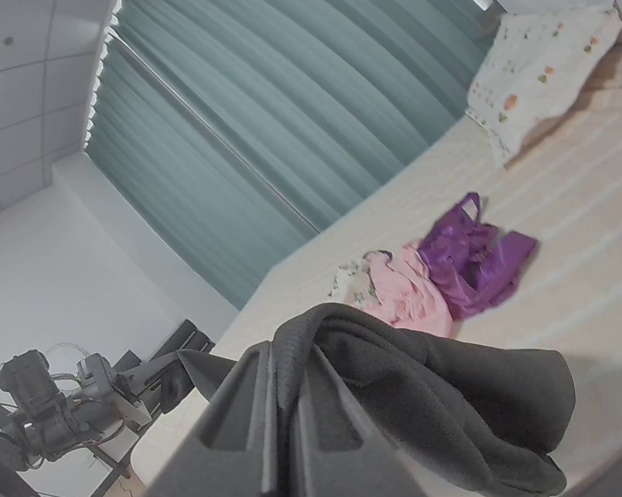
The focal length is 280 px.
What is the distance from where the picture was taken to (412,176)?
110.6 centimetres

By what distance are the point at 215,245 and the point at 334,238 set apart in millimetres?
1680

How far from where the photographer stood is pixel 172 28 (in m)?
1.45

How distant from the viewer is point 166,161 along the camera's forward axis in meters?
2.23

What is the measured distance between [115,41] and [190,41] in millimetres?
928

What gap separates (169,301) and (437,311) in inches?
113.83

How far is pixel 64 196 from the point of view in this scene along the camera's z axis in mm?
2485

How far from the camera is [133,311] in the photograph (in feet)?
8.66

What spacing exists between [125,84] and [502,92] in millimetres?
2729

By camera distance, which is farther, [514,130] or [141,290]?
[141,290]

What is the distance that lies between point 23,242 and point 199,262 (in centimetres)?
204.9

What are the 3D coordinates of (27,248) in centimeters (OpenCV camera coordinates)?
(-302.0, 14.1, 208.3)

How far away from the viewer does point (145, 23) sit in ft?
4.80

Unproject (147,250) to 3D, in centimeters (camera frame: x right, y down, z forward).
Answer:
(-178.9, 6.6, 274.7)

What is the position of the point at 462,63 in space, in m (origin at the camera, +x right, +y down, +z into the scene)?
(0.830, -0.924, 1.174)

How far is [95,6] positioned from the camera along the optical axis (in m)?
1.26

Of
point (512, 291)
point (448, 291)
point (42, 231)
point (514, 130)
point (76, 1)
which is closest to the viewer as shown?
point (512, 291)

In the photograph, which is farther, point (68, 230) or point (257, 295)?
point (68, 230)

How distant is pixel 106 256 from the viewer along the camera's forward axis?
2665 millimetres

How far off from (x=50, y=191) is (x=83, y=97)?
1.31m

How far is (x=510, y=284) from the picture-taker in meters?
0.38

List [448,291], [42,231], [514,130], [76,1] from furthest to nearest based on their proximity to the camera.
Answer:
[42,231] > [76,1] > [514,130] > [448,291]

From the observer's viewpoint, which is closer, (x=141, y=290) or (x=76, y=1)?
(x=76, y=1)
